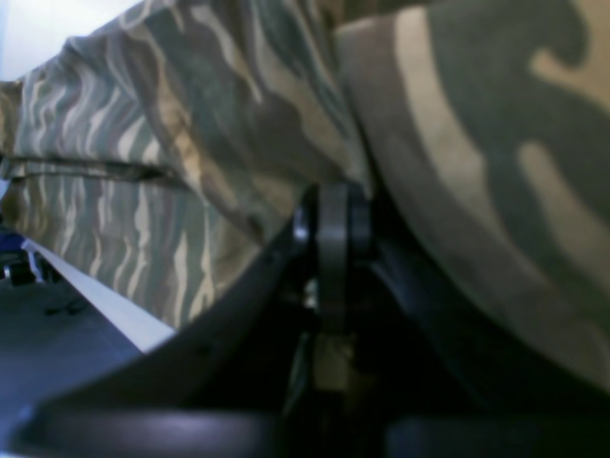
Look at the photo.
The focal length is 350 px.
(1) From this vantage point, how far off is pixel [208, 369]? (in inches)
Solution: It's roughly 2.2 in from the lens.
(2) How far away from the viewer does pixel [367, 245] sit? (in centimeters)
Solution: That's 8.9 cm.
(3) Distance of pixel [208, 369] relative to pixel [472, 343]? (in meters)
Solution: About 0.044 m, straight-line.
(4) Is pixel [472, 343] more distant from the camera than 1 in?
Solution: yep
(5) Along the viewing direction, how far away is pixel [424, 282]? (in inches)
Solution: Depth: 2.9 in.
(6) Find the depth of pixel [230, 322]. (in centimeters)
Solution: 6.8 cm, roughly.
